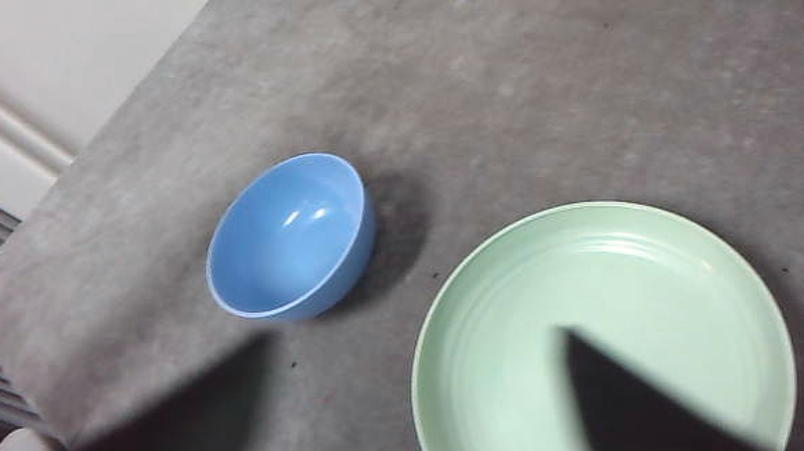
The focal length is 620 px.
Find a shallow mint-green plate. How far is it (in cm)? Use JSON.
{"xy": [646, 282], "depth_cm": 36.2}
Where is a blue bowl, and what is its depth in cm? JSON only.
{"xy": [289, 248], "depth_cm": 50.6}
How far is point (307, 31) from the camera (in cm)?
69.1
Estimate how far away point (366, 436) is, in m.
0.394
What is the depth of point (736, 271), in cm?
32.7
